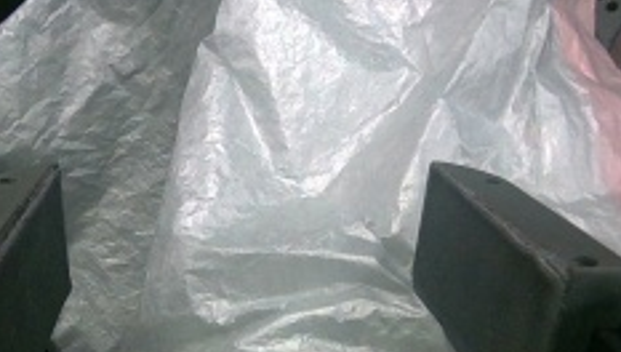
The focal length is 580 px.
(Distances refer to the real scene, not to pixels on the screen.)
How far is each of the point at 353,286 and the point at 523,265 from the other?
45mm

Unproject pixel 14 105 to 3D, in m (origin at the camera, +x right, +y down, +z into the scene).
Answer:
(-0.104, -0.026, 0.191)

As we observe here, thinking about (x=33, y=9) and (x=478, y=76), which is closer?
(x=478, y=76)

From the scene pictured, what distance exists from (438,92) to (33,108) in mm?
138

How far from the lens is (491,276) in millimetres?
89

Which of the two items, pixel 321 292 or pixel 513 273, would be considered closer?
pixel 513 273

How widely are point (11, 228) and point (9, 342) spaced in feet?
0.054

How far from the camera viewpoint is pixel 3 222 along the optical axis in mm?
77

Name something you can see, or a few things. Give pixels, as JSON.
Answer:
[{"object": "bag", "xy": [313, 129]}]

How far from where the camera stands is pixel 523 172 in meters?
0.132

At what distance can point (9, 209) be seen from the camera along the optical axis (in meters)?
0.081

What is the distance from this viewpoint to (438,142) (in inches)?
5.18

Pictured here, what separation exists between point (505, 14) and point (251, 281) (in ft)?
0.266

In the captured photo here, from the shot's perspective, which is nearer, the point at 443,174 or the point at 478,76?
the point at 443,174

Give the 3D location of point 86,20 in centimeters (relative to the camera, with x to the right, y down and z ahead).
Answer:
(-7.6, -5.3, 19.0)

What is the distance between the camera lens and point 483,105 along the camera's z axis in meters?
0.137

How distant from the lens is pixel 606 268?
0.255 feet

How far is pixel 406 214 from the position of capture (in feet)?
0.408
